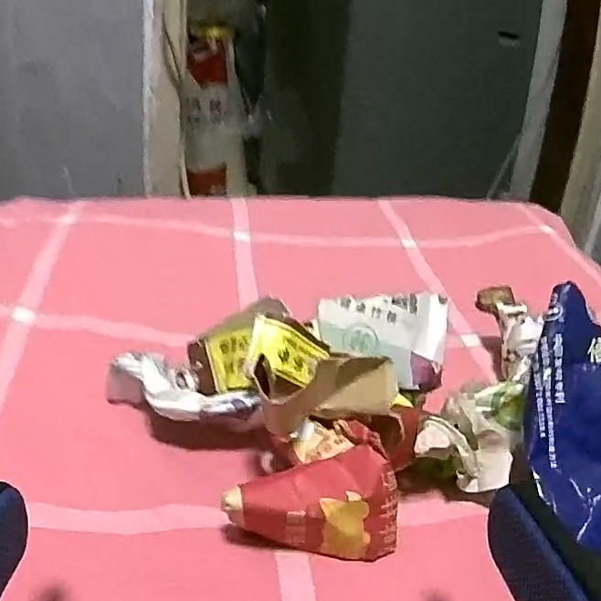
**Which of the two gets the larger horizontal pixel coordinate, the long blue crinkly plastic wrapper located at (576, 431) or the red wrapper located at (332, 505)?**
The long blue crinkly plastic wrapper.

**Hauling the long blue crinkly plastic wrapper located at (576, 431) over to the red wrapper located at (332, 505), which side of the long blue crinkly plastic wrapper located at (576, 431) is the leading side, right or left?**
Left.

